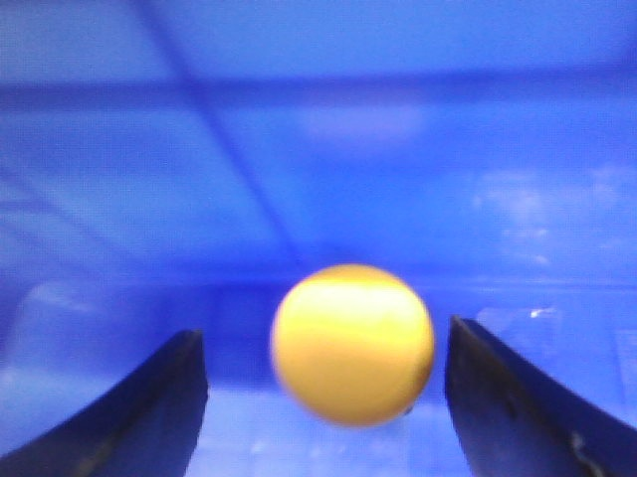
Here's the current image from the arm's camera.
How far away from the viewer does the yellow button at (352, 337) sit?
A) 3 cm B) 5 cm C) 7 cm D) 12 cm
D
